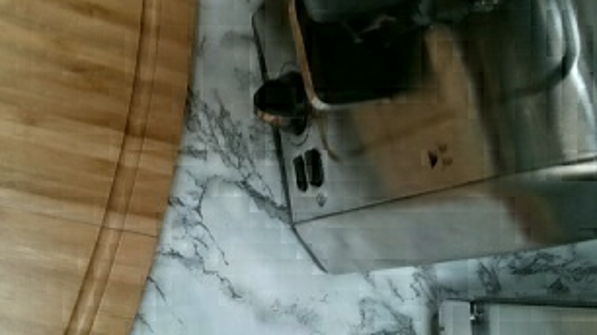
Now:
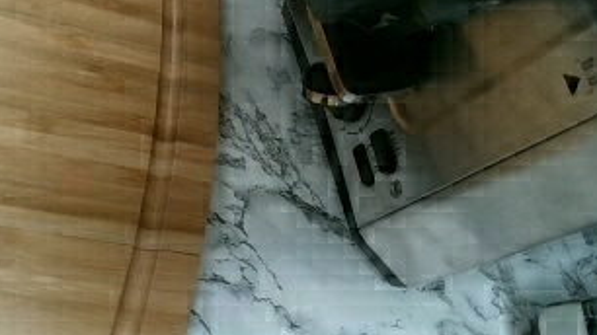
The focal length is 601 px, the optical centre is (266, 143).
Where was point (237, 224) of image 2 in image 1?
[194, 208]
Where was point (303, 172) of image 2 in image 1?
[257, 165]
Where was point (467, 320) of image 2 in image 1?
[386, 299]
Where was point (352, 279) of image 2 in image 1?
[290, 261]
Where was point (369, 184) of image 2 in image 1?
[303, 189]
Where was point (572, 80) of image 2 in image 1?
[432, 158]
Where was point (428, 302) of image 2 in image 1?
[353, 283]
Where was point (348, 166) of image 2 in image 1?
[289, 170]
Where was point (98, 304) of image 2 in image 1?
[68, 272]
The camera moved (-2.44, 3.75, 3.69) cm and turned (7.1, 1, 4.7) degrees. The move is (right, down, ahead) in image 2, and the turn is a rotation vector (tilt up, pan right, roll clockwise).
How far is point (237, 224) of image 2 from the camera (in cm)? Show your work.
In image 1: (194, 208)
Lens distortion: small
Without the rotation = (194, 208) rotated by (-7.1, -1, -4.7) degrees = (190, 291)
Shift in y = 291 - 224 = 67 px
Pixels from centre = 291 - 143 = 148 px
Depth = (focal length · move down - pixels from centre · move ahead) / shift = (601 · 3.75 - 148 · 3.69) / 67 = (2253.75 - 546.12) / 67 = 1707.63 / 67 = 25.5 cm
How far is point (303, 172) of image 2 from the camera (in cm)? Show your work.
In image 1: (257, 165)
Lens distortion: small
Without the rotation = (257, 165) rotated by (-7.1, -1, -4.7) degrees = (251, 241)
Shift in y = 241 - 172 = 69 px
Pixels from centre = 241 - 143 = 98 px
Depth = (focal length · move down - pixels from centre · move ahead) / shift = (601 · 3.75 - 98 · 3.69) / 69 = (2253.75 - 361.62) / 69 = 1892.13 / 69 = 27.4 cm
